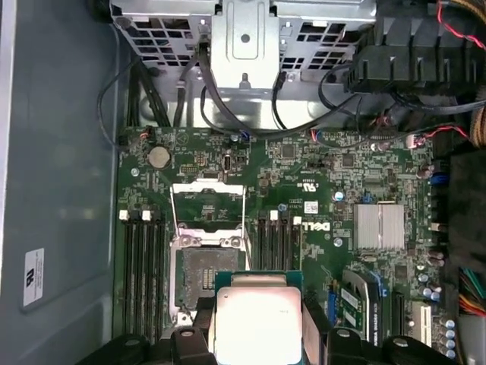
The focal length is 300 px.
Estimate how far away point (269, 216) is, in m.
0.275
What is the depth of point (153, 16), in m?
0.216
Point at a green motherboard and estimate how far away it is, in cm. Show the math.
Position in the image: (339, 216)
Endpoints: (116, 234), (429, 238)
Size in pixels = sqrt((429 - 116)^2 + (238 - 234)^2) = 313 px
Physical size ≈ 30.0 cm
Distance = focal length * physical size / size in pixels = 300 * 30.0 / 313 = 28.8 cm
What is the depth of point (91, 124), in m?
0.240
